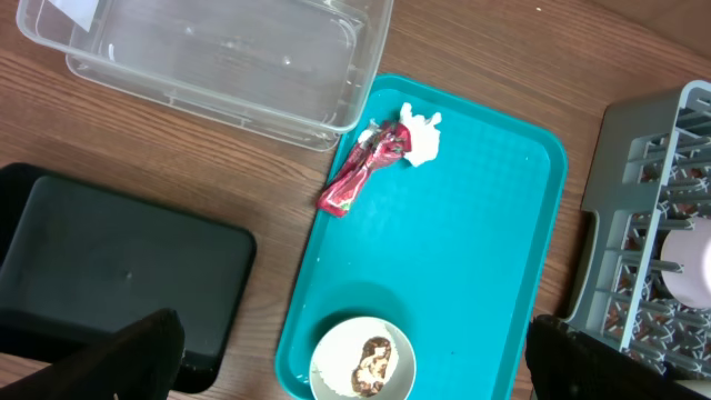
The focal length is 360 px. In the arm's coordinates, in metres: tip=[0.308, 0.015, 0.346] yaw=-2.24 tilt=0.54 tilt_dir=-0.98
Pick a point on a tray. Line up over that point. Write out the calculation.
Tray: pixel (428, 260)
Spot straight below the gripper: (303, 244)
Error right in the picture ≈ 0.159 m
Error up in the picture ≈ -0.021 m
Picture right, in the arm's axes = (cos(yaw), sin(yaw)) = (cos(-2.24), sin(-2.24)) = (-0.620, -0.784)
Picture up, in the arm's axes = (-sin(yaw), cos(yaw)) = (0.784, -0.620)
Move = error right · picture right + error up · picture up = 0.159 · (-0.620, -0.784) + (-0.021) · (0.784, -0.620) = (-0.115, -0.112) m
Target = tip + move = (0.308, 0.015) + (-0.115, -0.112) = (0.193, -0.097) m
Length of the move = √((-0.115)² + (-0.112)²) = 0.161 m
Lined up to begin with (within 0.02 m)? 0.161 ≥ 0.02, so no
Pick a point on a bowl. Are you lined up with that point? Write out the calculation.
Bowl: pixel (337, 356)
Spot straight below the gripper: (303, 244)
Error right in the picture ≈ 0.041 m
Error up in the picture ≈ -0.131 m
Picture right, in the arm's axes = (cos(yaw), sin(yaw)) = (cos(-2.24), sin(-2.24)) = (-0.620, -0.784)
Picture up, in the arm's axes = (-sin(yaw), cos(yaw)) = (0.784, -0.620)
Move = error right · picture right + error up · picture up = 0.041 · (-0.620, -0.784) + (-0.131) · (0.784, -0.620) = (-0.128, 0.049) m
Target = tip + move = (0.308, 0.015) + (-0.128, 0.049) = (0.180, 0.064) m
Length of the move = √((-0.128)² + 0.049²) = 0.137 m
Lined up (within 0.02 m)? 0.137 ≥ 0.02, so no
